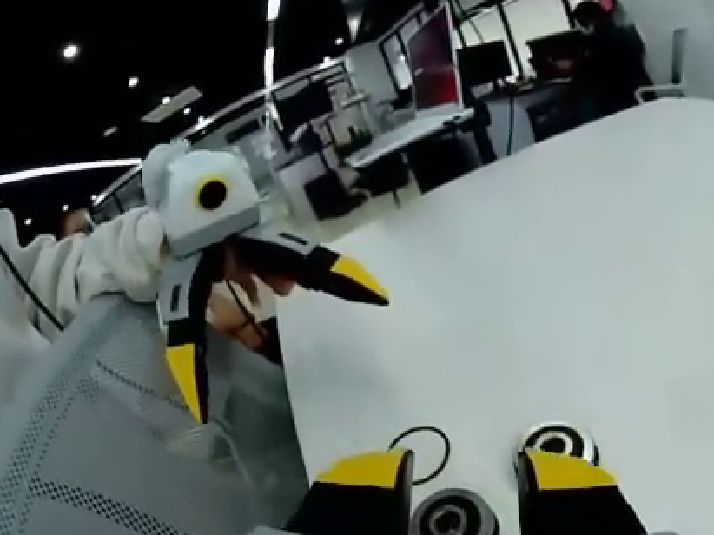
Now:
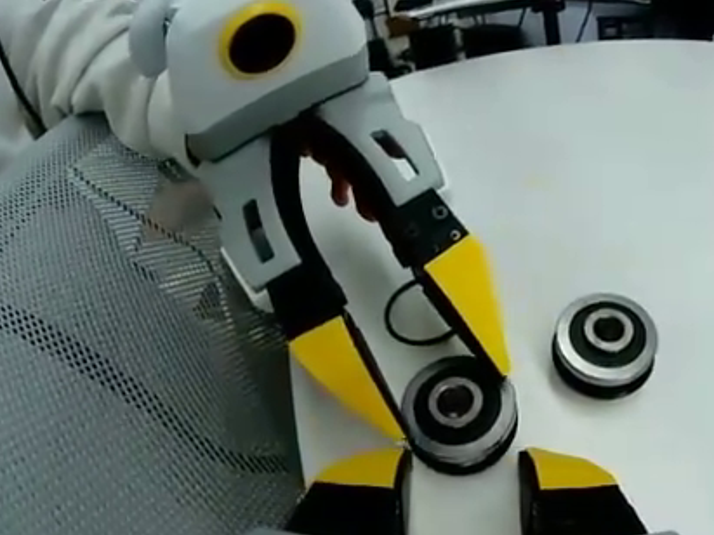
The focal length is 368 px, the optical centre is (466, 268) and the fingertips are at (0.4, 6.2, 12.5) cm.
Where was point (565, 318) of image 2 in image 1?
[522, 439]
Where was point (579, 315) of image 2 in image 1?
[530, 439]
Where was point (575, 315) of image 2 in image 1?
[528, 439]
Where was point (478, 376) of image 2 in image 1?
[462, 502]
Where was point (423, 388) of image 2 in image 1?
[422, 516]
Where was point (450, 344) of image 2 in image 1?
[439, 479]
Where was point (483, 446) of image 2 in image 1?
out of view
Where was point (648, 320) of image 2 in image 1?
[585, 429]
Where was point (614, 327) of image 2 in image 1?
[557, 443]
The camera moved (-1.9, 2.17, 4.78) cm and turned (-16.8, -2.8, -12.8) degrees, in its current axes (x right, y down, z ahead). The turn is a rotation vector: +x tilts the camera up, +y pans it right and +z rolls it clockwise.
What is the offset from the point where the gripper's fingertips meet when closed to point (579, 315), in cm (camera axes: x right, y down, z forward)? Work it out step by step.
Same point in image 1: (530, 439)
Lens distortion: large, but it mostly cancels out here
With the camera's turn undone = (530, 439) rotated by (16.8, 2.8, 12.8) degrees = (517, 333)
Disparity in x = 517 - 579 = -62 px
Pixels from centre = 517 - 466 = 51 px
Depth = (focal length * move right - pixels from centre * move ahead) / disparity = (368 * (-1.9) - 51 * 4.78) / (-62) = (-699.2 - 243.78) / (-62) = -942.98 / (-62) = 15.2 cm
Right of the camera ~ 4.9 cm
Down from the camera ~ 2.0 cm
From the fingertips = (right, down, depth) - fingertips = (4.9, 2.0, 15.2) - (0.4, 6.2, 12.5) = (4.5, -4.2, 2.7) cm
Between the fingers? no
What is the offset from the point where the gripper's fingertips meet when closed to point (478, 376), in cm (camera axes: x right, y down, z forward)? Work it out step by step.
Same point in image 1: (462, 502)
Lens distortion: too large to triangulate
Depth ~ 13.1 cm
Right of the camera ~ 0.5 cm
Down from the camera ~ 4.0 cm
From the fingertips = (right, down, depth) - fingertips = (0.5, 4.0, 13.1) - (0.4, 6.2, 12.5) = (0.1, -2.2, 0.6) cm
Between the fingers? no
